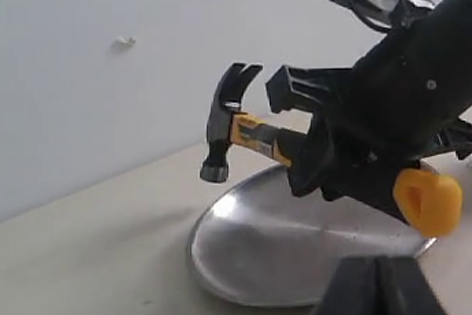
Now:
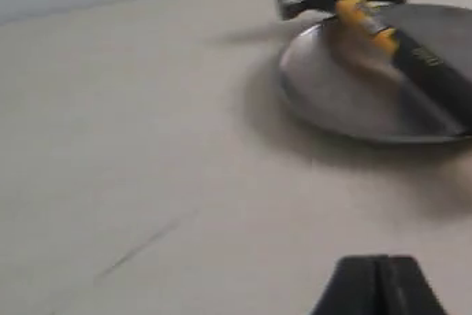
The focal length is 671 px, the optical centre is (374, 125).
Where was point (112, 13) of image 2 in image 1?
[17, 228]
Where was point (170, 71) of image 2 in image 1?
[81, 278]
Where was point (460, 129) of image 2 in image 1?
hidden
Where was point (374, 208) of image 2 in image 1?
out of view
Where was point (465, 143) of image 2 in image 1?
hidden
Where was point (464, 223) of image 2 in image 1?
out of view
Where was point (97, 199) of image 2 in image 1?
out of view
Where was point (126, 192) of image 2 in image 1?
out of view
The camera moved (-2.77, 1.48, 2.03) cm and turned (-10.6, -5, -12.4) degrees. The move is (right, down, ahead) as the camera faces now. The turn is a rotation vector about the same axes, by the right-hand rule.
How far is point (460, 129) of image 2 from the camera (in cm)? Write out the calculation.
In image 1: hidden, so can't triangulate
Depth by eye ~ 43.9 cm
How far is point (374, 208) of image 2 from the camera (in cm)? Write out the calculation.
In image 1: out of view, so can't triangulate
Depth by eye ~ 39.1 cm
